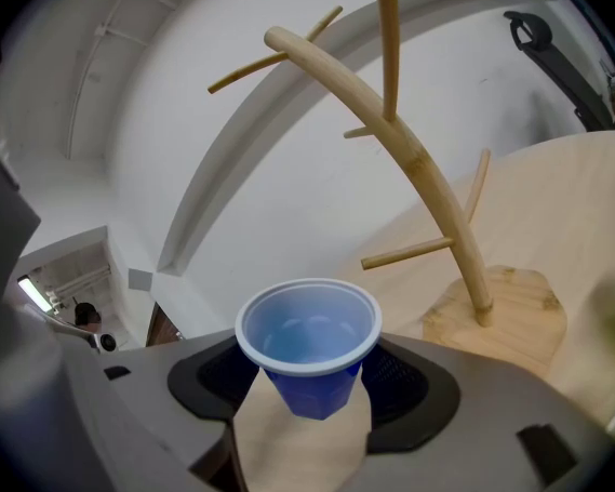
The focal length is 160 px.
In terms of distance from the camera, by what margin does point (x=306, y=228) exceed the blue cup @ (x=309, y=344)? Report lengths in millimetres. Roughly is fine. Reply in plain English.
I'd say 646 mm.
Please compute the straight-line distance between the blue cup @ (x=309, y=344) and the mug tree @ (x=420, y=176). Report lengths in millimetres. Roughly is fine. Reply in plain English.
About 132 mm.
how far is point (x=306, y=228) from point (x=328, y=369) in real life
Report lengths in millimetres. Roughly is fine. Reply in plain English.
Somewhere around 706 mm.
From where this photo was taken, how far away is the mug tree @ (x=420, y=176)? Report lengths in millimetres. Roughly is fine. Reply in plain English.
The mug tree @ (x=420, y=176) sits about 87 mm away.
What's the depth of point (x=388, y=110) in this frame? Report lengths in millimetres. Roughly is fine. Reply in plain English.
Estimated at 71 mm.
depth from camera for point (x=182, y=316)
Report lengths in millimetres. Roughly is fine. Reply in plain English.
Somewhere near 1026 mm.
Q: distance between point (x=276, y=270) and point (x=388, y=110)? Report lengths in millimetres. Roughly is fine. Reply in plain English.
About 850 mm, straight-line.
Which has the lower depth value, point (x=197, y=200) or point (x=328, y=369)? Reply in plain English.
Point (x=328, y=369) is the nearer one.
